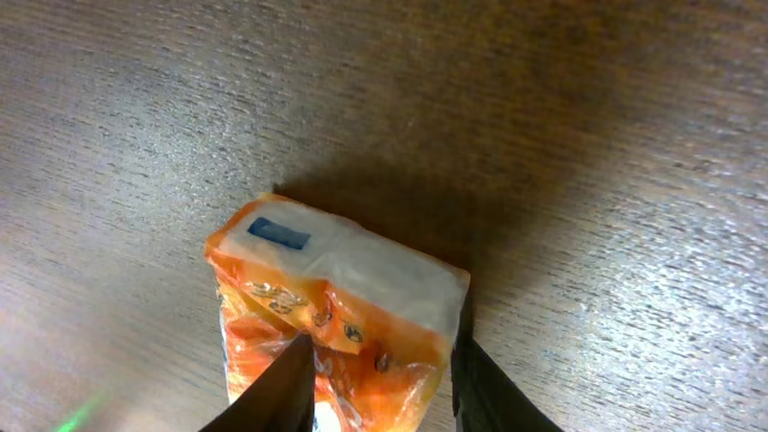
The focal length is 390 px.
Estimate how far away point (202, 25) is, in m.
0.077
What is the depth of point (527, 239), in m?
0.077
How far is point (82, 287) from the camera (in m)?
0.152
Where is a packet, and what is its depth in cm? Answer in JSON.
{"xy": [321, 280], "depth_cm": 7.9}
